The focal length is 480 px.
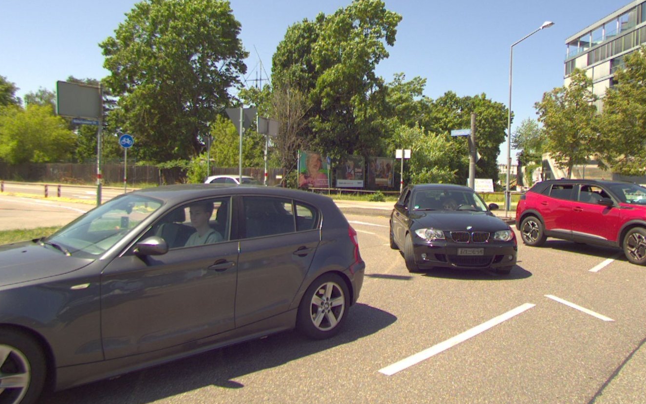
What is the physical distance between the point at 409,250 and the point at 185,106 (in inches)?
1840

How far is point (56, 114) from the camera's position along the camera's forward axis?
50.7 ft

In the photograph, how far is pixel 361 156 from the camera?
4166 cm

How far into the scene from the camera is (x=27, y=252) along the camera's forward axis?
11.0 feet

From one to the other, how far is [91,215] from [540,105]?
31.9 metres

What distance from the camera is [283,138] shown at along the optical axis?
36.9 m

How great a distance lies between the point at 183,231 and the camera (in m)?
4.60

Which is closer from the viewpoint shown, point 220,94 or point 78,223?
point 78,223

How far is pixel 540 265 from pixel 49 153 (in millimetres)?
56843

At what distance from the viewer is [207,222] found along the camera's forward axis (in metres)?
4.17

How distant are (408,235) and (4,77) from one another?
6804cm

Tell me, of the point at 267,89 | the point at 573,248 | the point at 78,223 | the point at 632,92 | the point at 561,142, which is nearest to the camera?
the point at 78,223

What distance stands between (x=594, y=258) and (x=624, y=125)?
2901 cm

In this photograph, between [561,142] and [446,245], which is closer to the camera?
[446,245]

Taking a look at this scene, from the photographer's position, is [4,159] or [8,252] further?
[4,159]

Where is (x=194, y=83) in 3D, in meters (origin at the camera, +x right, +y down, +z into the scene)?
(-14.55, -12.97, 54.41)

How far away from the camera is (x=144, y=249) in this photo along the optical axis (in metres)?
4.82

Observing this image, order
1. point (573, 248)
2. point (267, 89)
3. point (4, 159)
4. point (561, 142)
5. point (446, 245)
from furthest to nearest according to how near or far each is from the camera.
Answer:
point (4, 159) → point (267, 89) → point (561, 142) → point (573, 248) → point (446, 245)

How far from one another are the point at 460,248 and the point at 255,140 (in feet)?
114

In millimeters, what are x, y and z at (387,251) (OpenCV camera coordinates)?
(1341, 986, 10084)

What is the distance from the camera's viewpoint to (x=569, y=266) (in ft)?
27.6

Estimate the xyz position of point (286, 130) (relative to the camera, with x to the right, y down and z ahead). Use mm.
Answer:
(-2691, -5122, 35890)

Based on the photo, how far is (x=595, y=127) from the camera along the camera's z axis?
29.1 meters
